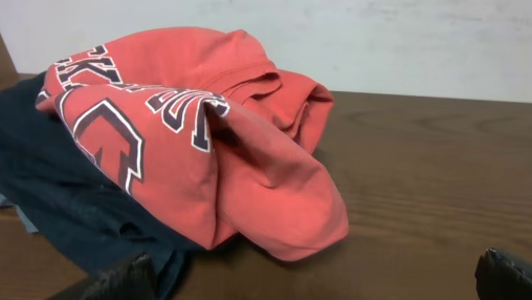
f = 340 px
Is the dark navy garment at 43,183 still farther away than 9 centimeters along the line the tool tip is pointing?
Yes

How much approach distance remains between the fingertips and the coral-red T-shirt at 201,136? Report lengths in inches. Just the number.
4.2

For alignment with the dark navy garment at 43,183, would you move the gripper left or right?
left

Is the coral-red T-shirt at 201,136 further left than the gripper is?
Yes

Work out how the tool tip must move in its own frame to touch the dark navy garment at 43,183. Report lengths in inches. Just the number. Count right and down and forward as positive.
(-8.5, 2.8, 6.1)

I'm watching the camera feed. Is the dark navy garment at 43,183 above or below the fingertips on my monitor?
Above

